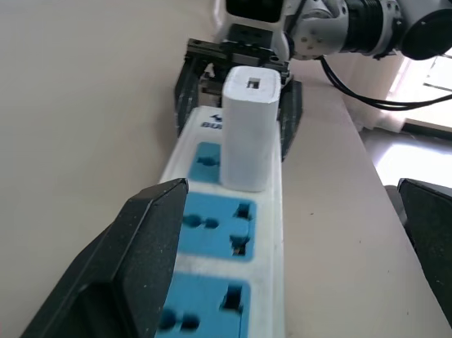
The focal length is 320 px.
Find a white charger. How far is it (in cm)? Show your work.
Position in the image: (251, 87)
Edges: (242, 190), (253, 67)
Apparent span = sqrt((253 - 242)**2 + (190 - 67)**2) = 123 px
Real span ~ 6.2 cm
Depth = focal length * real span / apparent span = 320 * 6.2 / 123 = 16.1 cm
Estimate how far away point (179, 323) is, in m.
0.10
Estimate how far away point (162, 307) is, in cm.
7.9
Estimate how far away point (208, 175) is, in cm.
16.0
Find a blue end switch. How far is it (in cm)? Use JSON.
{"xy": [218, 225], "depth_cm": 13.4}
